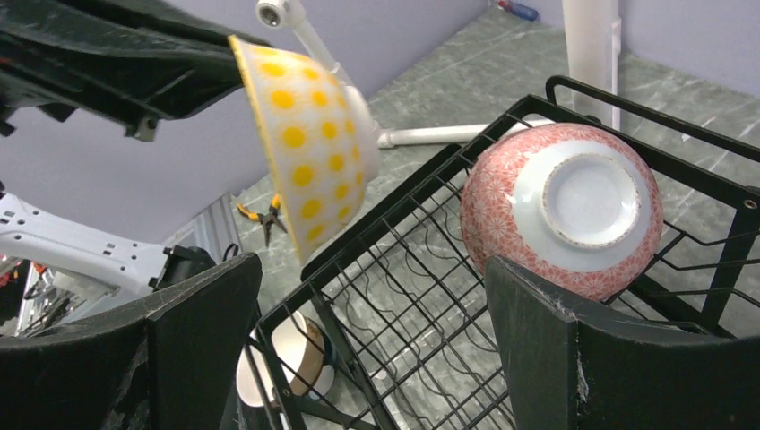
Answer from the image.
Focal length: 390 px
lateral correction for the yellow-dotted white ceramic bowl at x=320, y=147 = Left: 2.2 cm
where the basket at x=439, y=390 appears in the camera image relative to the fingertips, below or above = Below
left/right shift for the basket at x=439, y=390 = Right: 6.5 cm
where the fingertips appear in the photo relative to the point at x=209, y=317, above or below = Above
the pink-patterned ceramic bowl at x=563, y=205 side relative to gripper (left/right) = Right
